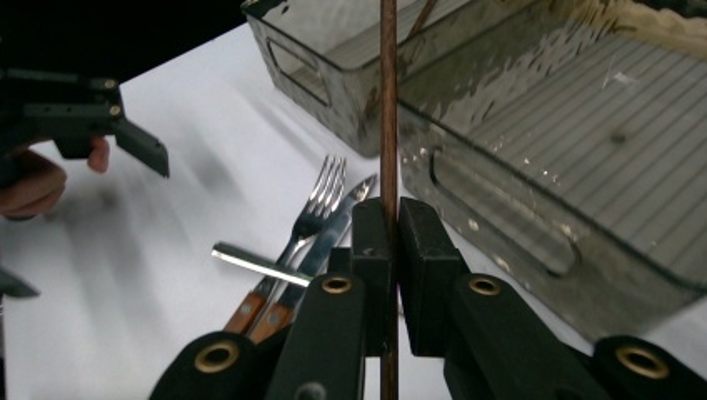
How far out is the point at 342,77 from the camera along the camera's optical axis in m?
0.215

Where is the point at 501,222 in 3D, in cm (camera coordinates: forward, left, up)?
(21.7, -8.9, -1.3)

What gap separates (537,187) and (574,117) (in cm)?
15.8

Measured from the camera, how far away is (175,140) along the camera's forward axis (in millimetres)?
326

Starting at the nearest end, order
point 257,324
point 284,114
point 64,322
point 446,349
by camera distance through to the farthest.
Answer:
point 446,349 < point 257,324 < point 64,322 < point 284,114

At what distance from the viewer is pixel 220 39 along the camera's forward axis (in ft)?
1.419

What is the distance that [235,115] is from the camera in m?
0.333

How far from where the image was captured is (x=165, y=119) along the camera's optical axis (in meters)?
0.351

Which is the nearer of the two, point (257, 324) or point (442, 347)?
point (442, 347)

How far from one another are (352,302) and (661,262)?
0.202 meters

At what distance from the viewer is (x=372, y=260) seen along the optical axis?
7.3 cm

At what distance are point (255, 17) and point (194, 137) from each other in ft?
0.389

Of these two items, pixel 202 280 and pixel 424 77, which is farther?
pixel 202 280

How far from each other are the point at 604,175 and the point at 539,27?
4.24 inches

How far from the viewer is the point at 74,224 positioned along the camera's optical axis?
0.932ft

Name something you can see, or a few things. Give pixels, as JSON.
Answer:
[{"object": "thin brown chopstick", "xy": [387, 100]}]

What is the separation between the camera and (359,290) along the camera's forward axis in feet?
0.218

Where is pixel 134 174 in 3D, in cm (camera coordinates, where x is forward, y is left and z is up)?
(30.8, 18.7, 2.2)
